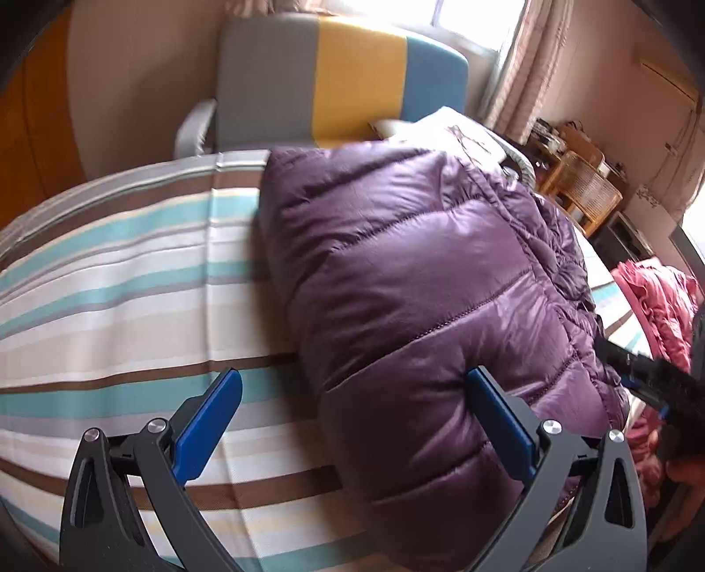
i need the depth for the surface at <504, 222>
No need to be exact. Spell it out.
Sixteen centimetres

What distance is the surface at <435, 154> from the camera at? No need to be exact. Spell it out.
Nineteen centimetres

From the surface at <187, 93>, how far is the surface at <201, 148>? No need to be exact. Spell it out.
Seventy-nine centimetres

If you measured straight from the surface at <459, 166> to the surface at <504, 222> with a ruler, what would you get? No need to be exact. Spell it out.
Six centimetres

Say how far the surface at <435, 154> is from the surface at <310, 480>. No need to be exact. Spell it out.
Twenty-five centimetres

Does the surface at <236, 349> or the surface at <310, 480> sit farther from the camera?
The surface at <236, 349>

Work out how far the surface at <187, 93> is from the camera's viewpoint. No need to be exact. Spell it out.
Eighty centimetres

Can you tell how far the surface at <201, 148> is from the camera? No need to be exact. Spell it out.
Forty-seven centimetres

